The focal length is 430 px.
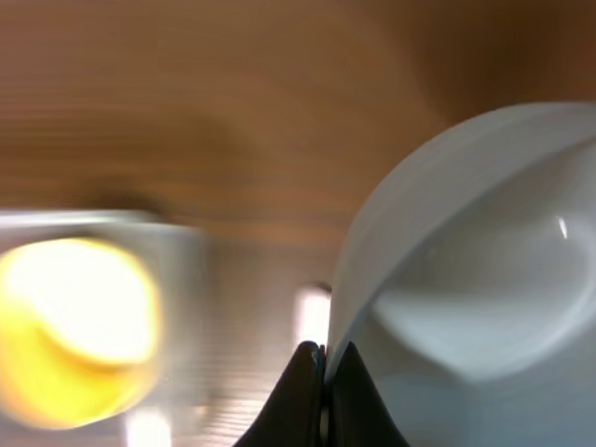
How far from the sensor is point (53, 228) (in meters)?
0.34

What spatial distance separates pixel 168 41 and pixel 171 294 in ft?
0.62

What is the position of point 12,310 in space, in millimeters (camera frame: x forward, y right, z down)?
(283, -181, 55)

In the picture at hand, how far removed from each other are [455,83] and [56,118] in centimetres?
30.3

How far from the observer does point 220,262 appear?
1.059 feet

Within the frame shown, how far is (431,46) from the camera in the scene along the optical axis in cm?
29.6

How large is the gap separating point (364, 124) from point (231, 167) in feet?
0.33

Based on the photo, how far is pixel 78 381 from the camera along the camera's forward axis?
29.9 centimetres

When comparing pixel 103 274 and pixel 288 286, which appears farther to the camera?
pixel 288 286

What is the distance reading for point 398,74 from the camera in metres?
0.30

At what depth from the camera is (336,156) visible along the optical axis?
30.8cm

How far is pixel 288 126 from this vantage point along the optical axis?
0.31 m

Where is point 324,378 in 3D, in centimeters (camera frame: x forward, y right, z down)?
(7.9, 0.5, 2.9)

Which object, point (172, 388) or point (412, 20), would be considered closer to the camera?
point (412, 20)

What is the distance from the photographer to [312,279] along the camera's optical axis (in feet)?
1.02

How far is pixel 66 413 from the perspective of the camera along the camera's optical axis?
11.29 inches

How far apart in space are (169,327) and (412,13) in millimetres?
290

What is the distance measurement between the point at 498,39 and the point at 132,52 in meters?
0.27

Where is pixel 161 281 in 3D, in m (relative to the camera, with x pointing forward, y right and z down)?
(0.330, -0.102, 0.043)

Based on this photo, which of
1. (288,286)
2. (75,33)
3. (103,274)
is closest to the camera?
(103,274)

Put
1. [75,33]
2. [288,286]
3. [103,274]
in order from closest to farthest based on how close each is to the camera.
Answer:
1. [103,274]
2. [288,286]
3. [75,33]

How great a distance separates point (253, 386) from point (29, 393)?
5.70 inches
